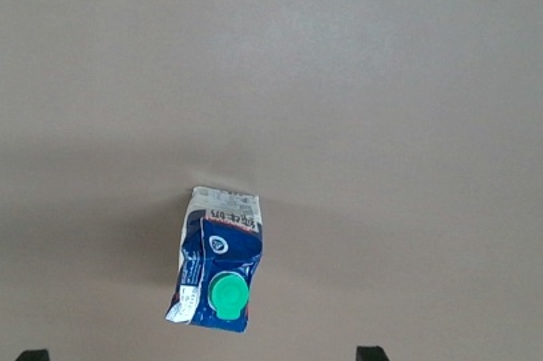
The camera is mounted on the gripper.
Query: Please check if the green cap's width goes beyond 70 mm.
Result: Nope.
